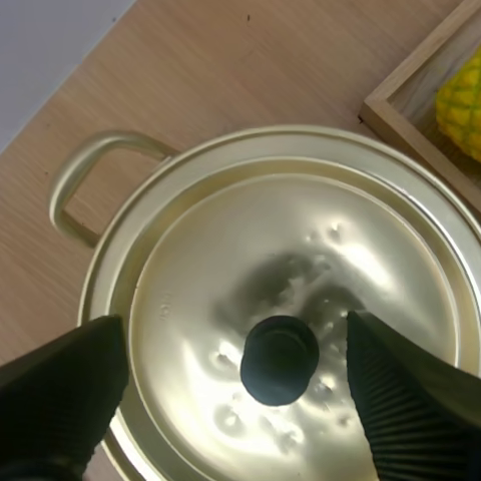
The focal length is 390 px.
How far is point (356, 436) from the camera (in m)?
0.150
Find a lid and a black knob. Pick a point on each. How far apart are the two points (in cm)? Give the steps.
Lid: at (309, 224), depth ≈ 15.3 cm
Black knob: at (280, 361), depth ≈ 12.4 cm
Offset in the image plane ≈ 4.6 cm
Depth offset = 15.3 - 12.4 = 2.9 cm
Total distance = √(offset in the image plane² + depth offset²) = √(4.6² + 2.9²) = 5.4 cm
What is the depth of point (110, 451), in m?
0.157
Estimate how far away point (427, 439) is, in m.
0.067
